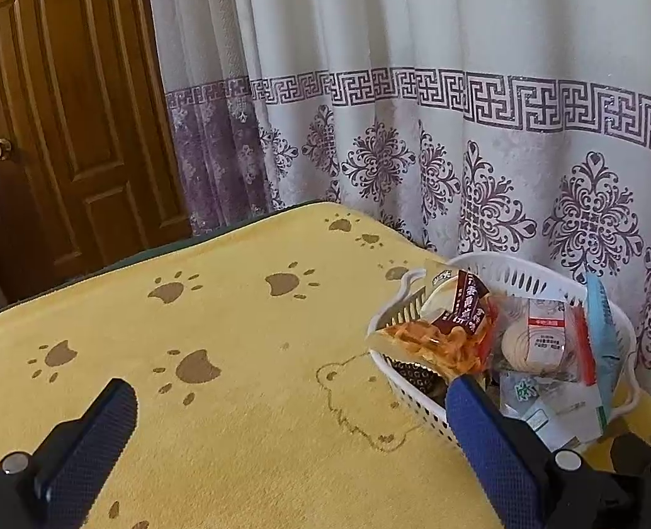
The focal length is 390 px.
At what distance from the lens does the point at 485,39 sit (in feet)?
0.943

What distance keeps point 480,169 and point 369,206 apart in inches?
10.30

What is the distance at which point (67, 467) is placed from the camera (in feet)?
0.204

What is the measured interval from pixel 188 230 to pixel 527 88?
1268 millimetres

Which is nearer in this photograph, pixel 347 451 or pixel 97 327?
pixel 347 451

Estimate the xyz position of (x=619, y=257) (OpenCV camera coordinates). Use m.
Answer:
(0.314, -0.009, 0.325)

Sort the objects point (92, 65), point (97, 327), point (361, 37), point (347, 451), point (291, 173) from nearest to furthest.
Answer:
point (347, 451) < point (97, 327) < point (361, 37) < point (291, 173) < point (92, 65)

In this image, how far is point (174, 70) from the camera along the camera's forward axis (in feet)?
2.861

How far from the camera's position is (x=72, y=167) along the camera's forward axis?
41.57 inches

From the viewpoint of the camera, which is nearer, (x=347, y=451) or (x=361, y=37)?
(x=347, y=451)

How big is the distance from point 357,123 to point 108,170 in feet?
3.210

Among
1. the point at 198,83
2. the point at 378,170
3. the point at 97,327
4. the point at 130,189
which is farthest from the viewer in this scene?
the point at 130,189

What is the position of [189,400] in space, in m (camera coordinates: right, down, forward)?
(-0.109, 0.111, 0.288)

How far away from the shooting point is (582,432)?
152 mm

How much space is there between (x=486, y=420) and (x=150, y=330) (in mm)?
355

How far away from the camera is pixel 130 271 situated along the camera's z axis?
46.7 cm

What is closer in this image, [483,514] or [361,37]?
[483,514]

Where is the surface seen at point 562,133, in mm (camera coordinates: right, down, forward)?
(228, -124, 304)

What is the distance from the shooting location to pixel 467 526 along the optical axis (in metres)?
0.183

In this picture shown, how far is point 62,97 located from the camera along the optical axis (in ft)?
3.110

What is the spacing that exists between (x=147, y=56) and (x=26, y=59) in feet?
1.393

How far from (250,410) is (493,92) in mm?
342

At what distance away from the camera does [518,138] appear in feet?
1.022
